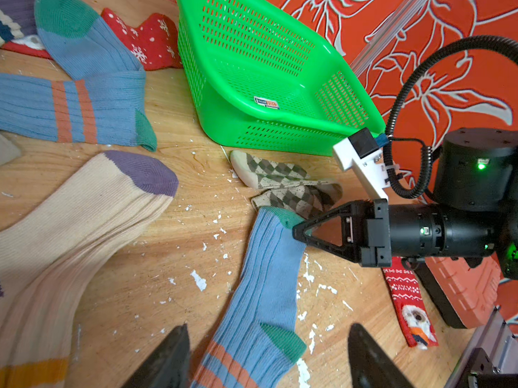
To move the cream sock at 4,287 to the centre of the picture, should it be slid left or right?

right

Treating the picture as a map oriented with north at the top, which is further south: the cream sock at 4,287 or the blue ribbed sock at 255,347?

the blue ribbed sock

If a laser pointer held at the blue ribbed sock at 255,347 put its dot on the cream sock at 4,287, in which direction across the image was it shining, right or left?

left

